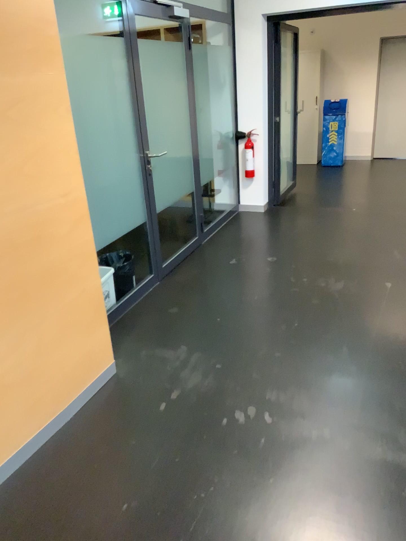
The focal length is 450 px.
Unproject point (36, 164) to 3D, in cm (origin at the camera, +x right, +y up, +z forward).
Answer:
(-67, 41, 183)

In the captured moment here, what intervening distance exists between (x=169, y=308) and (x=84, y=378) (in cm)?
101

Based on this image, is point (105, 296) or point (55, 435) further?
point (105, 296)

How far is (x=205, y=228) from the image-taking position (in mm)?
4594

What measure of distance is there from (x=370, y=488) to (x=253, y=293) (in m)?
1.76

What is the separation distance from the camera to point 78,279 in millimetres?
2172

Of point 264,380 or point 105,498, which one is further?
point 264,380

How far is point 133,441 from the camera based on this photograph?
200 centimetres

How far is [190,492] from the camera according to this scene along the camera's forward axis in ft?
5.65

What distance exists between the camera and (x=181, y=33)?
3.75 meters

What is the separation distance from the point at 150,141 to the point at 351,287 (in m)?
1.84

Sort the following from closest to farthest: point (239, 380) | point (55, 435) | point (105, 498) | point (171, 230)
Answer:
point (105, 498) < point (55, 435) < point (239, 380) < point (171, 230)

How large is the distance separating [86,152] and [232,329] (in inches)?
55.8

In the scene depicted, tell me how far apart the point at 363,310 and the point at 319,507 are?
5.27 ft

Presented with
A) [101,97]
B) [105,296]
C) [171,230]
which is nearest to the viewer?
[101,97]

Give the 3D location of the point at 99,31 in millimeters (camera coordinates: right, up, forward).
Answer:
(-613, 1390, 2693)

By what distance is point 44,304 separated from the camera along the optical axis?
77.0 inches

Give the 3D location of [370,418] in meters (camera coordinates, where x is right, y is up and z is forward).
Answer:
(0.77, -0.71, 2.07)

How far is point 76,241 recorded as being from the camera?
213cm

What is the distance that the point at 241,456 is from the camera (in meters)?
1.89

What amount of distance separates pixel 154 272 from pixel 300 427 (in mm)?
1834

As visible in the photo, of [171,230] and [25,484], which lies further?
[171,230]

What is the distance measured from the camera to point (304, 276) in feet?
11.7
